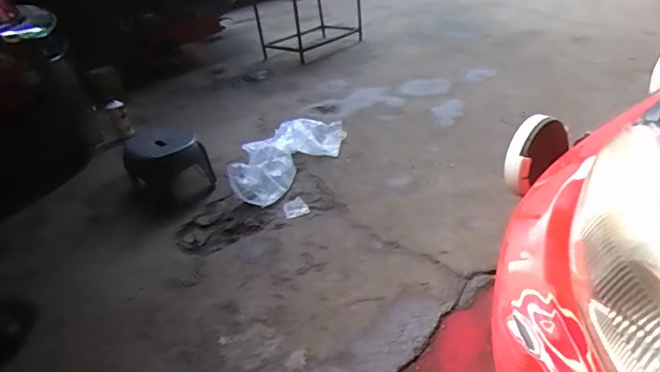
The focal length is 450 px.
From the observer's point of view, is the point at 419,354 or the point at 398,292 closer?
the point at 419,354

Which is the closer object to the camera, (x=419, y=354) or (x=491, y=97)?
(x=419, y=354)

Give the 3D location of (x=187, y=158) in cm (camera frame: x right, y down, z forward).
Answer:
(-51.2, -9.9, 161.8)

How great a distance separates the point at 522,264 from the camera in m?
0.557

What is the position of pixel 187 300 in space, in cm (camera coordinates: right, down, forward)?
(-37.5, 30.1, 118.8)

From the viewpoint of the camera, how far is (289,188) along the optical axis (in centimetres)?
169.1

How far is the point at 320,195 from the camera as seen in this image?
5.344 feet

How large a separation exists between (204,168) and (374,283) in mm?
826

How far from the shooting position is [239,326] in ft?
3.658

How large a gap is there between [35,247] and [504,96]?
2131 mm

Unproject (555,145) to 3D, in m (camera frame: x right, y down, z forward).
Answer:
(0.425, -0.077, 0.849)

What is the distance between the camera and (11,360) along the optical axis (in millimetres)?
994

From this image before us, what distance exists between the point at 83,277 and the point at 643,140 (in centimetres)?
138.4

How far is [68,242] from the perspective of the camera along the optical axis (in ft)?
4.317

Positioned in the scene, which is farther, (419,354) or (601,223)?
(419,354)

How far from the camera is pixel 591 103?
2.277 metres

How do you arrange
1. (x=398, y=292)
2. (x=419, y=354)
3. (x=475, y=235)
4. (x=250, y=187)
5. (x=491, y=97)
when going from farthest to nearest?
(x=491, y=97) → (x=250, y=187) → (x=475, y=235) → (x=398, y=292) → (x=419, y=354)

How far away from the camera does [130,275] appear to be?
4.550ft

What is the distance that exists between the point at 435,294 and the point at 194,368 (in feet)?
1.990

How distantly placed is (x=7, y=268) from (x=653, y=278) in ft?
4.468

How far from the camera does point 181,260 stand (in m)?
1.357

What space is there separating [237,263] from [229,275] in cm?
5.5

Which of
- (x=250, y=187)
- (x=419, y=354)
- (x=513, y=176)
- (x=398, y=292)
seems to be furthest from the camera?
(x=250, y=187)
